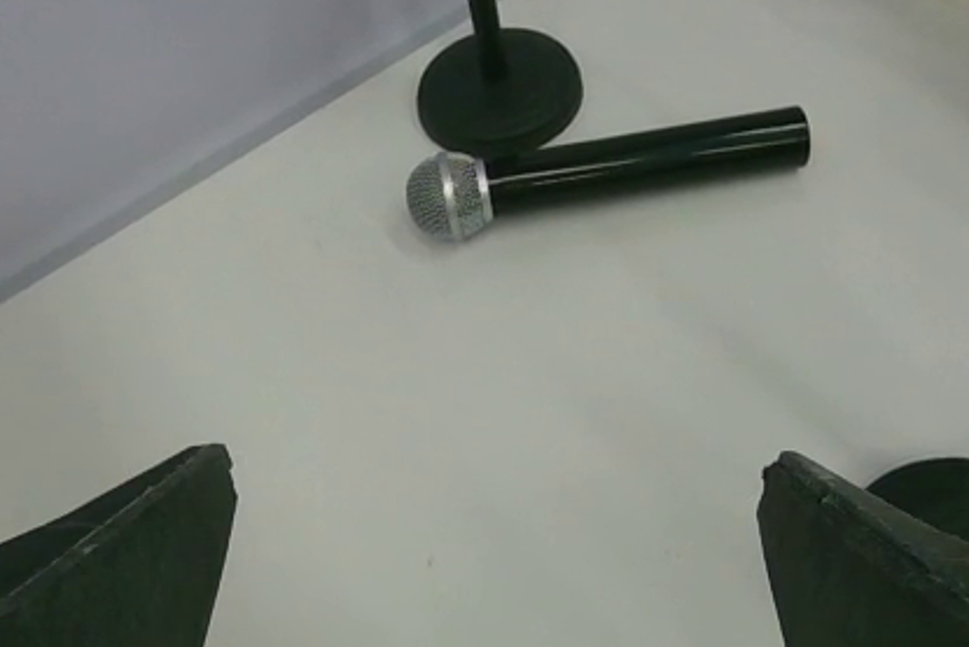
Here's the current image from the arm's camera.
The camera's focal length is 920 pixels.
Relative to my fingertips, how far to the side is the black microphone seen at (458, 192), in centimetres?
left: 1.8 cm
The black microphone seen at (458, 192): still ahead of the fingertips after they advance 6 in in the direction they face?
yep
